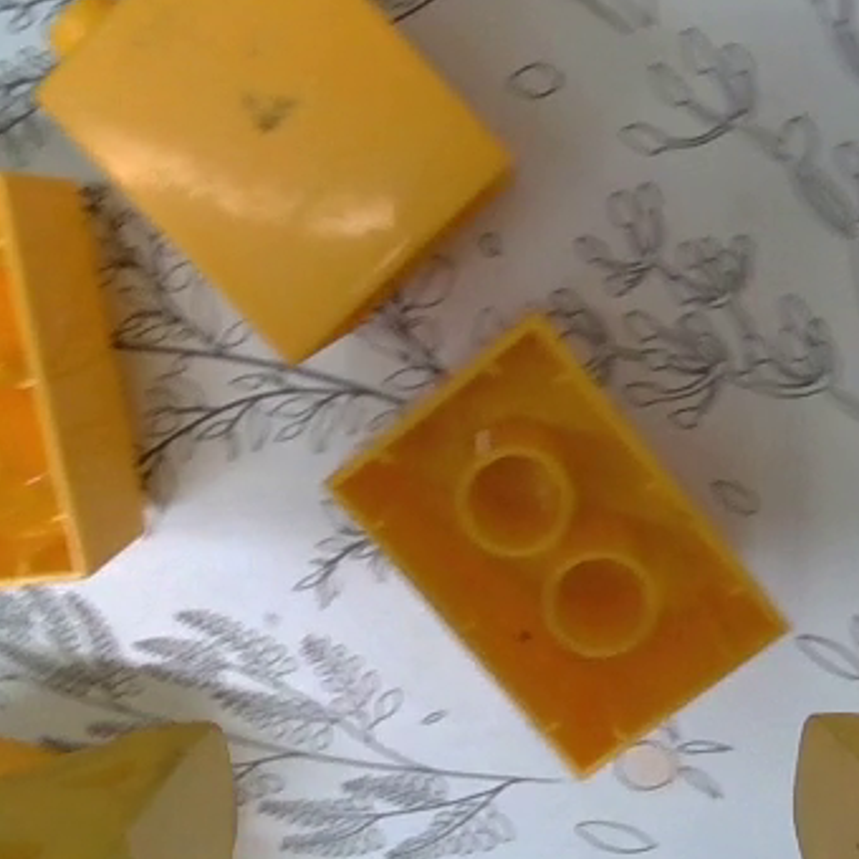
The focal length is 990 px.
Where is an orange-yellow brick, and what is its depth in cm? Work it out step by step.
Pixel: (256, 104)
Edges: (149, 219), (375, 5)
Span in the image = √((375 − 149)² + (219 − 5)²) = 311 px
Physical span ≈ 3.1 cm
Distance from the camera = focal length × physical span ÷ span in the image = 990 × 3.1 ÷ 311 = 9.9 cm
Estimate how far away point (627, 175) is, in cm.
12.9
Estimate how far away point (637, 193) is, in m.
0.129
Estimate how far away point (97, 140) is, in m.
0.099
